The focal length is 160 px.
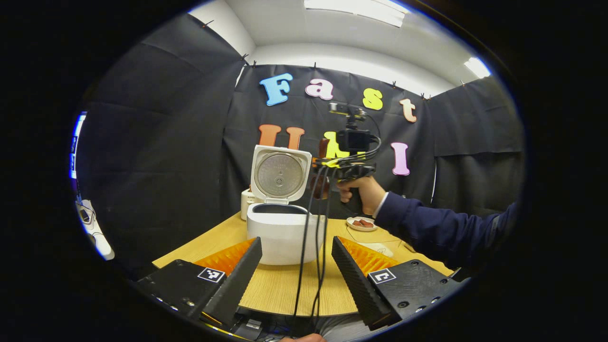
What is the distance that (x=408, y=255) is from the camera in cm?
40.4

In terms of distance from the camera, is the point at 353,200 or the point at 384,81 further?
the point at 384,81

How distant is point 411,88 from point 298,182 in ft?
4.836

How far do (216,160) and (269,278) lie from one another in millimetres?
894

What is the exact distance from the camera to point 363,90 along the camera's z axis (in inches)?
38.82

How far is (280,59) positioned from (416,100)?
1292 mm

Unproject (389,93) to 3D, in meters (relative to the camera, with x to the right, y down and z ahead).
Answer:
(0.732, -0.779, 0.969)

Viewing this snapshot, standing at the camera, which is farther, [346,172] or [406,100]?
[406,100]

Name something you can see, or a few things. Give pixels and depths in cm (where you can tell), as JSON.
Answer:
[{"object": "little plate", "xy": [362, 223], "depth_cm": 77.7}, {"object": "white rice cooker", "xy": [283, 233], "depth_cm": 34.4}, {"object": "wooden table", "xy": [280, 285], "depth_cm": 27.9}, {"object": "dark blue sleeve", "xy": [441, 228]}, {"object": "small white container", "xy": [245, 203]}]

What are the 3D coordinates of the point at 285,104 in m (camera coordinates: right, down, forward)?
(-0.132, -0.573, 0.994)

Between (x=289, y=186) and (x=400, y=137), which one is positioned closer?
(x=289, y=186)

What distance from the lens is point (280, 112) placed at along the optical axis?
99.6 centimetres

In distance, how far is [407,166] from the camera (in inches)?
37.60

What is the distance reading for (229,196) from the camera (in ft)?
3.239

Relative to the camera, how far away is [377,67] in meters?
0.992

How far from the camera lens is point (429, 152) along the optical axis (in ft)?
2.981

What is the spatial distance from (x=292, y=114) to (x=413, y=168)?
1023 mm

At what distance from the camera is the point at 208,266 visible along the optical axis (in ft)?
0.239
